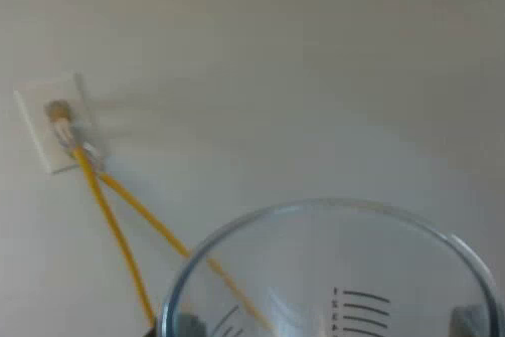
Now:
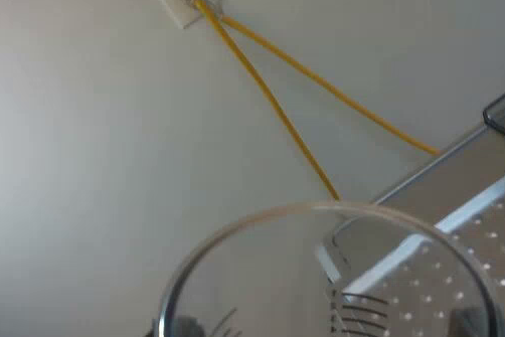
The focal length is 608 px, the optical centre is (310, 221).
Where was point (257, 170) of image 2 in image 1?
out of view
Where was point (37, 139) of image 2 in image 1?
out of view
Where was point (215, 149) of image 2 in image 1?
[48, 316]
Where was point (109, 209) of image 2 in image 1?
out of view
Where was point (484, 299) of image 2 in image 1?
on the gripper
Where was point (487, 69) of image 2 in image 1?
hidden
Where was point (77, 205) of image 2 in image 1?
out of view
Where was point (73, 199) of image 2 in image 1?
out of view
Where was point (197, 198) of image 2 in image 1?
out of view
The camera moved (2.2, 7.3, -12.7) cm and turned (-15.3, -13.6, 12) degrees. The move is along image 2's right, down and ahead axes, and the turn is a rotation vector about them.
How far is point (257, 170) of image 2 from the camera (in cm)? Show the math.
Same point in image 1: out of view, so can't triangulate
Depth by eye ≈ 117.4 cm
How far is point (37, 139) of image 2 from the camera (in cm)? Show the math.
Same point in image 1: out of view, so can't triangulate
Depth by eye ≈ 101.5 cm
